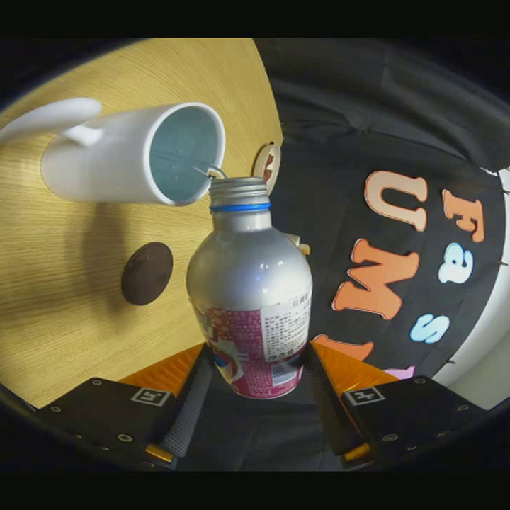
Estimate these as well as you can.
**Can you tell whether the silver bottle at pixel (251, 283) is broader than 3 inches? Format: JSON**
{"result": false}

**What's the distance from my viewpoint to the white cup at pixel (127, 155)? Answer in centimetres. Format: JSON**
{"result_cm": 8.6}

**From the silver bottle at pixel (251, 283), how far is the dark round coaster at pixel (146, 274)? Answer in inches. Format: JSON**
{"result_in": 8.6}

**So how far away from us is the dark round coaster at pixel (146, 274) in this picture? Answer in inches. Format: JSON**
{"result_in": 10.6}

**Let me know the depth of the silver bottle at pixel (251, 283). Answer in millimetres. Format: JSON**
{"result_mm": 98}

